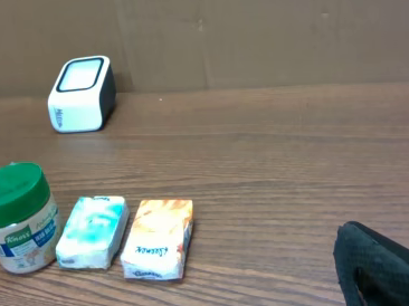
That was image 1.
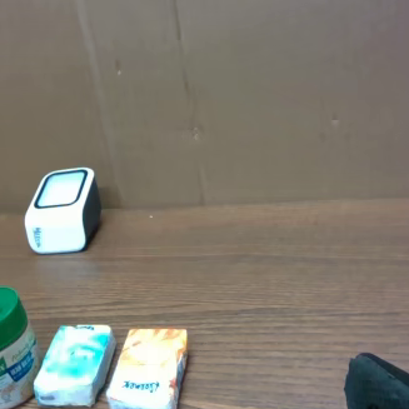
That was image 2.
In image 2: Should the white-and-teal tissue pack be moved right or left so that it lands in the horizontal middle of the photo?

Right.

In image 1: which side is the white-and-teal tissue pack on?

Left.

